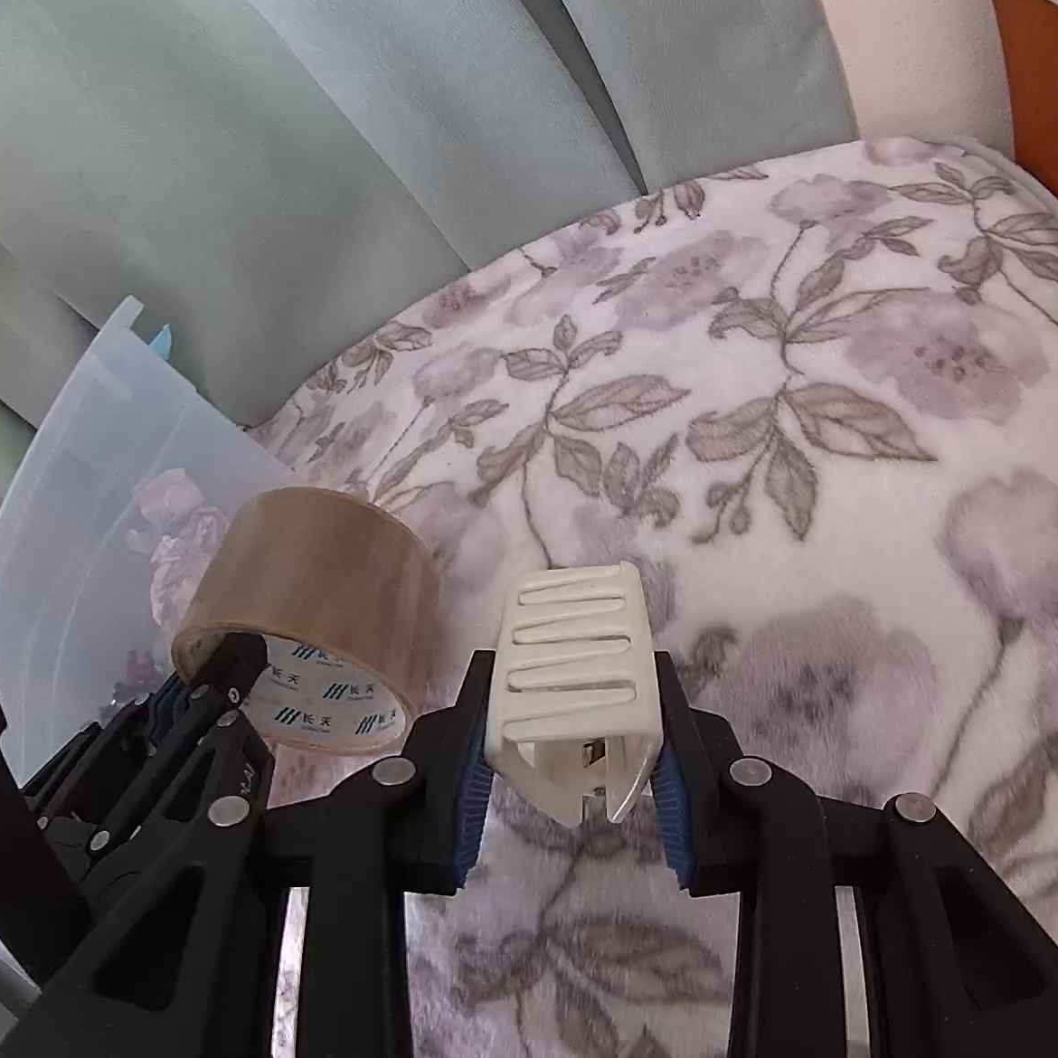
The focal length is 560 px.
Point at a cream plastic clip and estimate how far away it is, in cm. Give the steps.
Position in the image: (571, 693)
Edges: (489, 705), (656, 688)
Apparent span = sqrt((656 - 489)^2 + (705 - 688)^2) = 168 px
Physical span ≈ 3.1 cm
Depth = focal length * physical span / apparent span = 560 * 3.1 / 168 = 10.3 cm
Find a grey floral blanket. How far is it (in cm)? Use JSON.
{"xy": [807, 390], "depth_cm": 17.1}
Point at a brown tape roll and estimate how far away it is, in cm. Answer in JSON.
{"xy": [316, 570], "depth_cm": 14.5}
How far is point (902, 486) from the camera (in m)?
0.140
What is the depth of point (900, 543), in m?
0.133
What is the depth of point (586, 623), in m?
0.105
